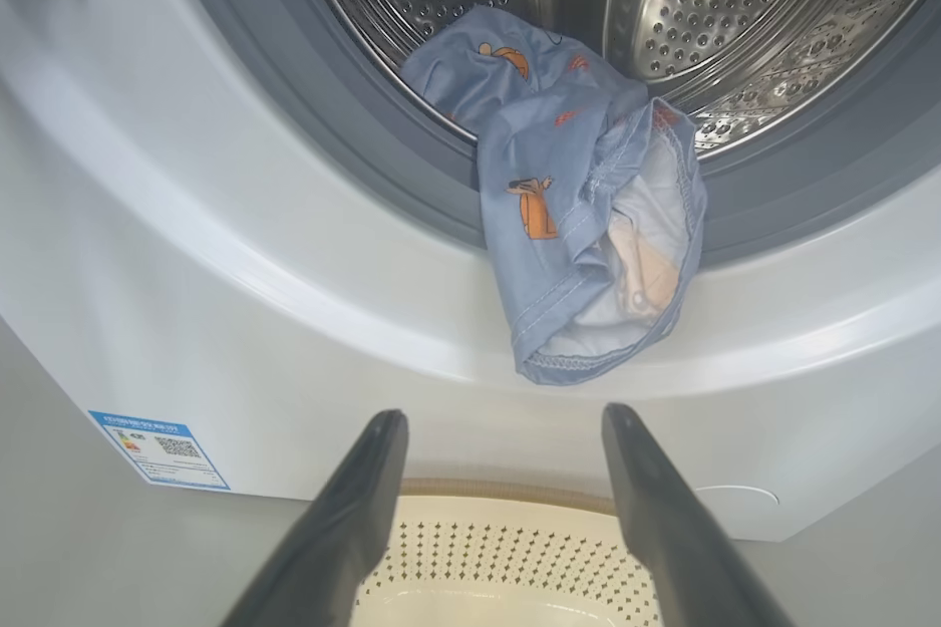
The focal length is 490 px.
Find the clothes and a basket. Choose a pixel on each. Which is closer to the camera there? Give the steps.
Clothes: pixel (581, 215), depth ≈ 19.5 cm
Basket: pixel (500, 605), depth ≈ 39.2 cm
Depths: 19.5 < 39.2
Closer to the camera: clothes
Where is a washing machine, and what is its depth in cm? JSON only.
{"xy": [178, 283], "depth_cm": 21.8}
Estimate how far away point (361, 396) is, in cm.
28.1
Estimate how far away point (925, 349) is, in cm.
24.3
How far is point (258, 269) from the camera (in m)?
0.225
